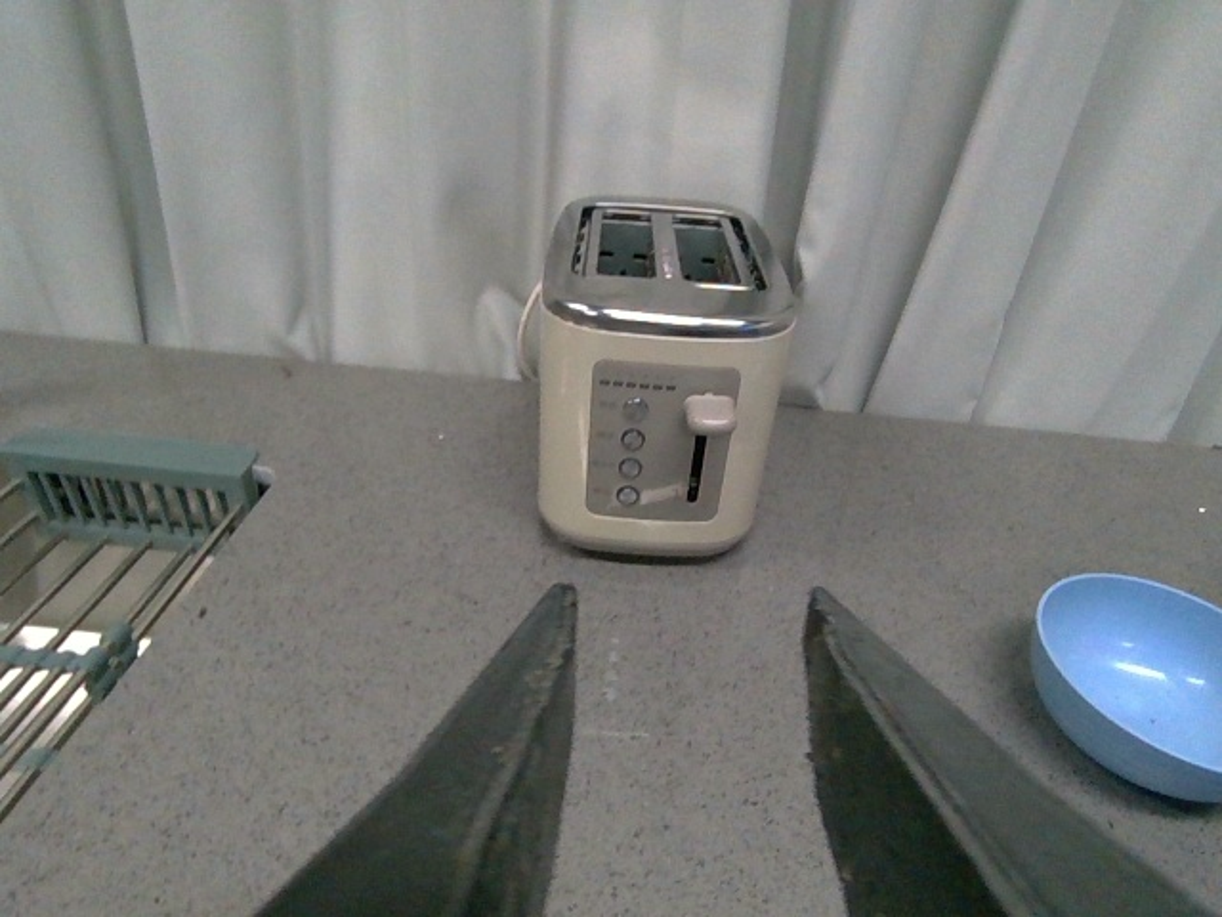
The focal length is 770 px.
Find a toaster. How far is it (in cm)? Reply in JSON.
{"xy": [642, 316], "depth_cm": 41.3}
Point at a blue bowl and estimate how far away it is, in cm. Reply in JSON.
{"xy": [1127, 648], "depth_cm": 45.9}
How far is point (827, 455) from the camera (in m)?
0.664
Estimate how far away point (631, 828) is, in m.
0.356
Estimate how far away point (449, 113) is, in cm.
60.9
